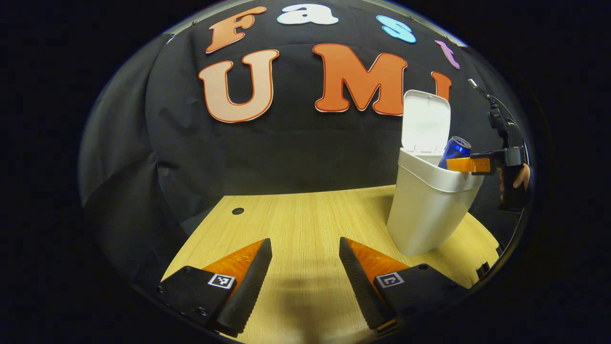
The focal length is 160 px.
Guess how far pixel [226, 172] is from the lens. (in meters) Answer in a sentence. The range from the camera to pixel [226, 172] is 0.566 meters.
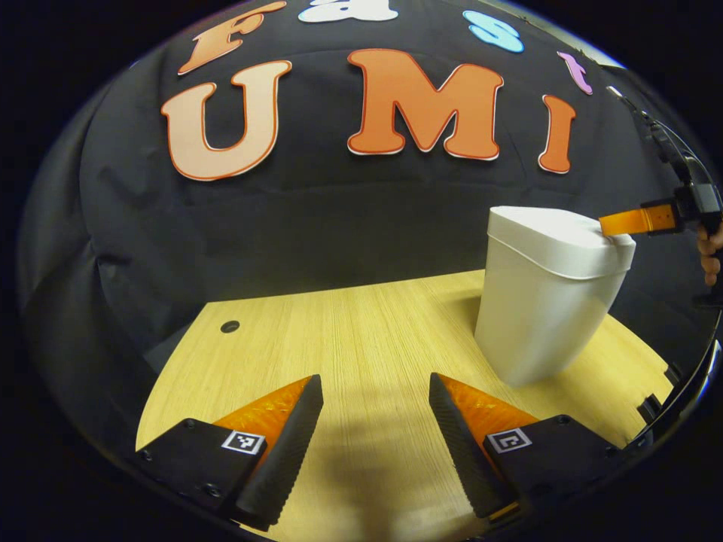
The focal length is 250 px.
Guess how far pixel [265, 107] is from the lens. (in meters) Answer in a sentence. The range from the camera to pixel [265, 107] is 0.334 meters.
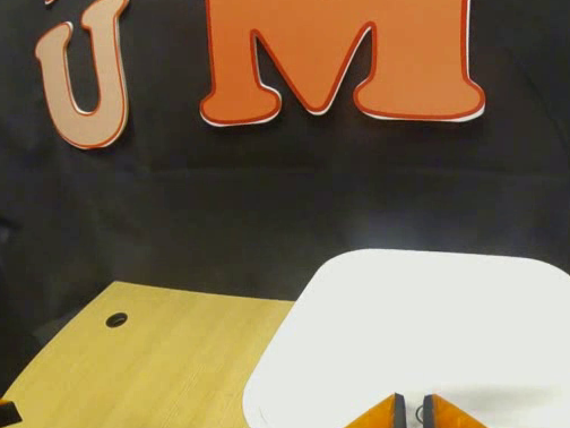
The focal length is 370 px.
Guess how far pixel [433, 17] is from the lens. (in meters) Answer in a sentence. The range from the camera to pixel [433, 17] is 0.303 meters.
